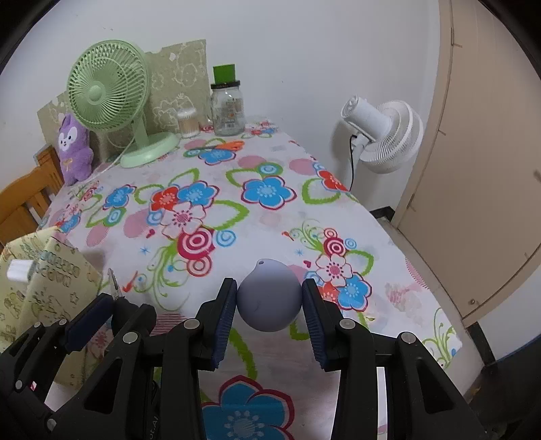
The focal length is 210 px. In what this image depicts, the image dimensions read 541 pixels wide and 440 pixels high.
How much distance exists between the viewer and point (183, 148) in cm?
44.3

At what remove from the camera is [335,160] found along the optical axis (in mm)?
817

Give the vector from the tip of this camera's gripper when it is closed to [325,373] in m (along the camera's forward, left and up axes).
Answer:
(0.012, -0.046, -0.083)

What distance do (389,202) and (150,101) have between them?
4.416 ft

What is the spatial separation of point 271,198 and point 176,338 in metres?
0.25

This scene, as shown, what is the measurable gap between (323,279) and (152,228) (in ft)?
0.76

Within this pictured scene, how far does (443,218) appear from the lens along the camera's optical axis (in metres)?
0.85

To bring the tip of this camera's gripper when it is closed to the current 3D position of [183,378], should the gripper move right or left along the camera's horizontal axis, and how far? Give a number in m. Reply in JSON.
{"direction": "left", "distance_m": 0.028}

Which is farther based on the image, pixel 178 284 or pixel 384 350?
pixel 178 284

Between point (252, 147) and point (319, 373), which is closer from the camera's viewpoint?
point (319, 373)

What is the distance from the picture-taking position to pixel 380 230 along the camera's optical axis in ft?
0.83

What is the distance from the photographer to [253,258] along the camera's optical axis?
226mm

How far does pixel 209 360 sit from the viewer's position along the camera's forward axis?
0.06 metres

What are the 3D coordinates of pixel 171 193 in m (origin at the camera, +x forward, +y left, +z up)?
(0.316, 0.162, 0.064)

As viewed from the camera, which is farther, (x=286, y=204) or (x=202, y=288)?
(x=286, y=204)

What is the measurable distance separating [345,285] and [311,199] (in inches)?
5.56

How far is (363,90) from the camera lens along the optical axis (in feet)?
1.98

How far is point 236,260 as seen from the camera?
226mm

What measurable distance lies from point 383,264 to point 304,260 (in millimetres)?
95

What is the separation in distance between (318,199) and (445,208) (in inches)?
40.46

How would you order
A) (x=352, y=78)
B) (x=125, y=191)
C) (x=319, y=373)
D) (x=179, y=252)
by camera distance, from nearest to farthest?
(x=319, y=373), (x=179, y=252), (x=125, y=191), (x=352, y=78)

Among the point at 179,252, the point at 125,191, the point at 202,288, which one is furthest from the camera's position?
the point at 125,191

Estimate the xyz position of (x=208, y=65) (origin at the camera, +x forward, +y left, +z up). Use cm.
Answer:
(42.9, 16.9, 46.8)

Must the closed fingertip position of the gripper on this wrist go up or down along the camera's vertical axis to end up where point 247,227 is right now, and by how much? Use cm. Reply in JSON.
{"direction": "up", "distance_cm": 4.2}

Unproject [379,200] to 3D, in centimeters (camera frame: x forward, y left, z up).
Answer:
(113.4, -67.7, 19.3)

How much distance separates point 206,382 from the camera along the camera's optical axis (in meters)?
0.14

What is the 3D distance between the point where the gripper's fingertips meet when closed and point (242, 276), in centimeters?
8.7
